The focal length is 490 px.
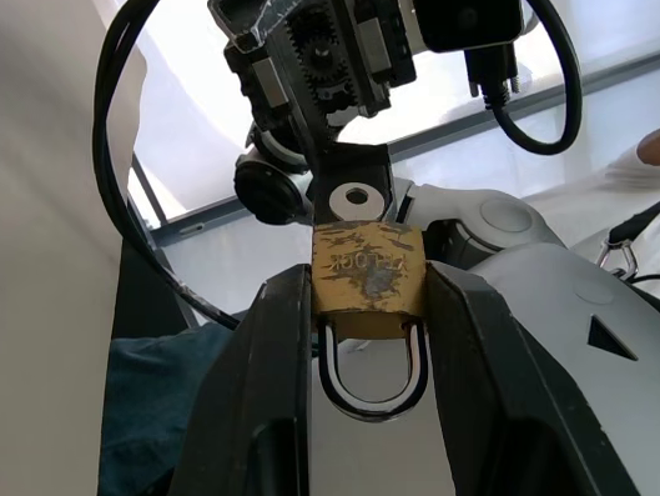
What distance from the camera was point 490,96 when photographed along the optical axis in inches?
7.88

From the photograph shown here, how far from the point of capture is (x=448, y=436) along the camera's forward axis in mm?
80

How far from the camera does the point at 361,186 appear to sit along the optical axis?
139mm

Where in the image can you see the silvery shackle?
[372, 386]

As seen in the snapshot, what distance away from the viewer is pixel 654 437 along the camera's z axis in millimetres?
203

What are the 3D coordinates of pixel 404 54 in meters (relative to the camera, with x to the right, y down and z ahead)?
(0.027, -0.070, 0.178)

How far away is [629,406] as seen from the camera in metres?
0.213

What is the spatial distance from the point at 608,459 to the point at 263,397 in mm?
43

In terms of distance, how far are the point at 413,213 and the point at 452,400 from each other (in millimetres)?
280

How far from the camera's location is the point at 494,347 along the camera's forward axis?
0.226ft

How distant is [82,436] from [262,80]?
17.0 centimetres

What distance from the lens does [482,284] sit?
3.39 inches

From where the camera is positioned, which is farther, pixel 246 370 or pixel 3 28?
pixel 3 28

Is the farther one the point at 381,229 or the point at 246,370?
the point at 381,229

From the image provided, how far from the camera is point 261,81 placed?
0.173 m

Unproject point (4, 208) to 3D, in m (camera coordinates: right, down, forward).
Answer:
(-0.149, -0.018, 0.223)

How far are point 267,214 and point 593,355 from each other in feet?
0.878

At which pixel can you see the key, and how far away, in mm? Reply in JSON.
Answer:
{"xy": [354, 200], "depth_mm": 139}

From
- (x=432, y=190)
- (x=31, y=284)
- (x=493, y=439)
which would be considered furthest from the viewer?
(x=432, y=190)

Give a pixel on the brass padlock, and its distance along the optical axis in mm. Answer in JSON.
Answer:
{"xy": [367, 281], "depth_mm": 94}
